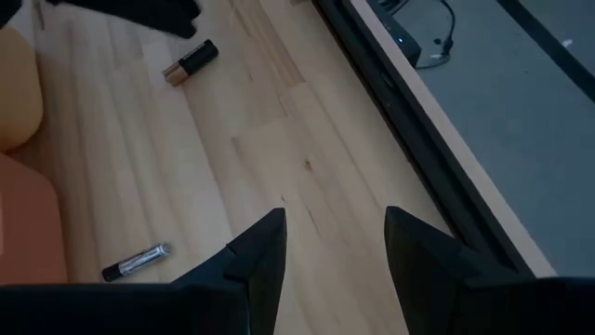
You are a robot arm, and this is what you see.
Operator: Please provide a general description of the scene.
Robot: The photo looks down at a light wooden surface on which two cylindrical batteries lie apart from each other. Dark gripper fingers extend from the bottom edge, and orange and yellowish objects are partly visible at the left. A dark-edged border crosses the right side, with a grey area and a black device with a cable beyond it.
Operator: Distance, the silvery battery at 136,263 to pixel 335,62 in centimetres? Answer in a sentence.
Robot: The distance separating the silvery battery at 136,263 and pixel 335,62 is roughly 20.7 centimeters.
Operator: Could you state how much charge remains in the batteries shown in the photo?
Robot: The remaining charge cannot be determined from the photo.
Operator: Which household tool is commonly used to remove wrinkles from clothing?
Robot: A clothes iron.
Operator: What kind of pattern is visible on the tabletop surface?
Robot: The surface displays a natural wood grain in light brown planks, with a few darker streaks and spots.
